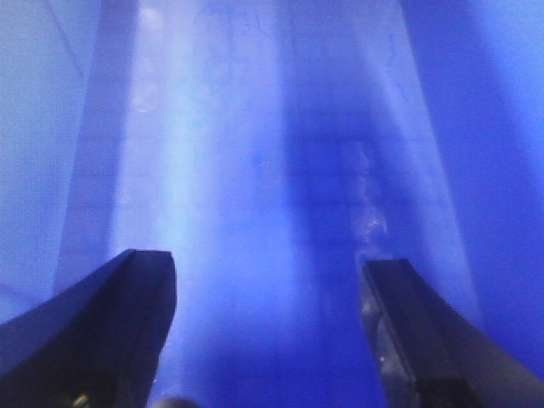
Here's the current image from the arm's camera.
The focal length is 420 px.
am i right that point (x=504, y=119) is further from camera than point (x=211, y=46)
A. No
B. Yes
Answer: A.
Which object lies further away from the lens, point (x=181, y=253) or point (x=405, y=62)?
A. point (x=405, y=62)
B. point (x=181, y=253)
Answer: A.
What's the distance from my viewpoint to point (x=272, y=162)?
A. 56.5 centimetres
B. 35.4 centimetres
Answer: B.
